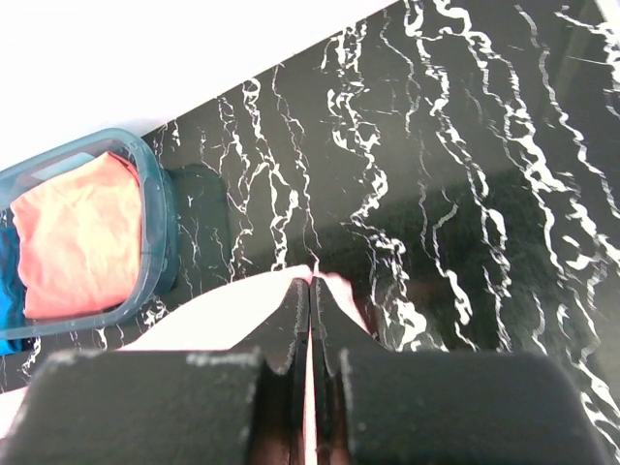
Point <413, 341> sits 388 mm from the camera.
The estimated distance from point <258, 103> to point <338, 35> is 132 mm.
Point <338, 35> lies at roughly 467 mm from the camera.
The range from the camera to point <246, 32> is 435 mm.
For point <214, 45> versus point <17, 368>, closer to the camera is point <214, 45>.
Seen from the camera, point <258, 103> lies at a depth of 501 mm.
Point <85, 184> appears at a camera distance of 549 mm.
